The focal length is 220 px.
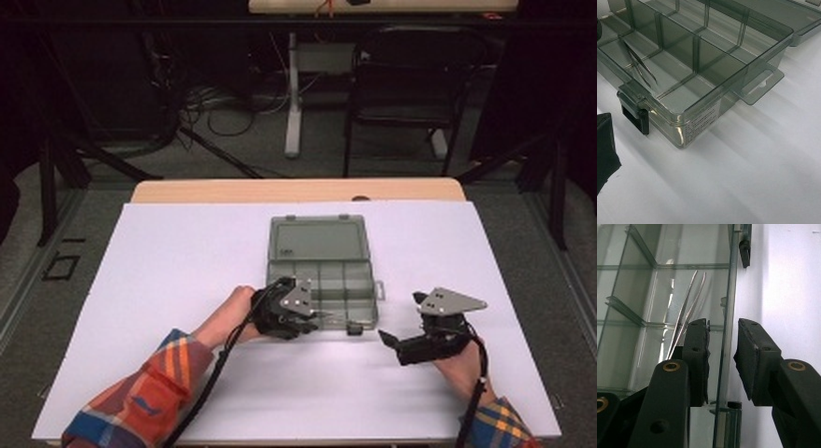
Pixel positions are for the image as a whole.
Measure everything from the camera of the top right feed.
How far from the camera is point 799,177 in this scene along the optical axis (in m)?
0.15

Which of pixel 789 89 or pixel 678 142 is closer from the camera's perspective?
pixel 678 142

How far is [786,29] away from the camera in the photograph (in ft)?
0.60

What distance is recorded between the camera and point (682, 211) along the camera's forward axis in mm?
129

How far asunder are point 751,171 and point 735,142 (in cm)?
2.3

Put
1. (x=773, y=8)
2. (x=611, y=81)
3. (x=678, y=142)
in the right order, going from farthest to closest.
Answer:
(x=773, y=8) > (x=611, y=81) > (x=678, y=142)

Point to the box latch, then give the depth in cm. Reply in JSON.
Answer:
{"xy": [635, 115], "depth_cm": 14.1}

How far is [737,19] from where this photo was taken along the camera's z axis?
0.21 m

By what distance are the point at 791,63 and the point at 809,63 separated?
0.061 feet

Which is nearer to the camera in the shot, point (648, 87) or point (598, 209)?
point (598, 209)

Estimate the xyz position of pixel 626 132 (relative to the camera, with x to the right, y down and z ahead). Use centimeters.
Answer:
(-6.0, 1.5, 15.8)

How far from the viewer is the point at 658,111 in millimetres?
129

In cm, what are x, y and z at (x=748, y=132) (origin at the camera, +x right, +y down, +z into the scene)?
(2.9, 1.5, 16.6)

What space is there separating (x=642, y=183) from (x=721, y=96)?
0.07 metres

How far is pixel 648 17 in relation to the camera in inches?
8.05

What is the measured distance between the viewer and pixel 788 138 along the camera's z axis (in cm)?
16.5

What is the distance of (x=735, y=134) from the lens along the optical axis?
0.17 m

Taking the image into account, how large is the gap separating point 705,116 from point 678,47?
0.274 feet
